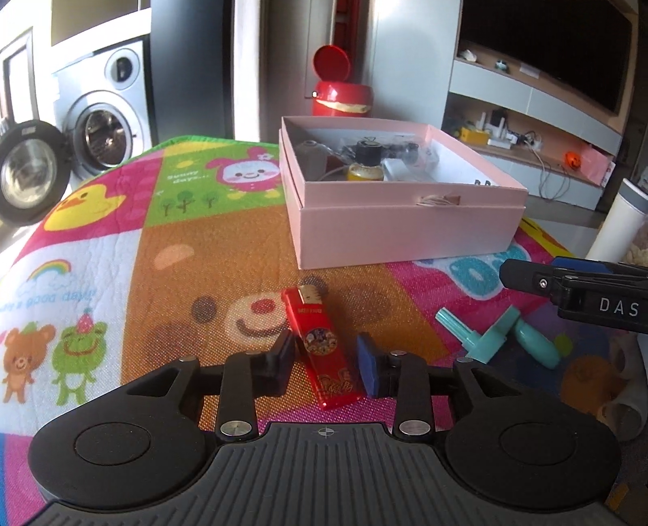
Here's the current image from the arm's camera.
Query: Does this frame include the colourful play mat? Answer yes or no.
Result: Yes
Query: At which pixel can you see any box, and how far away, in metres?
Result: (405, 231), 0.212 m
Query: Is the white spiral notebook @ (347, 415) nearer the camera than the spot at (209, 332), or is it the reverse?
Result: No white spiral notebook in this image
Query: From where this photo was taken, how far away is the red lighter?
Result: 0.143 m
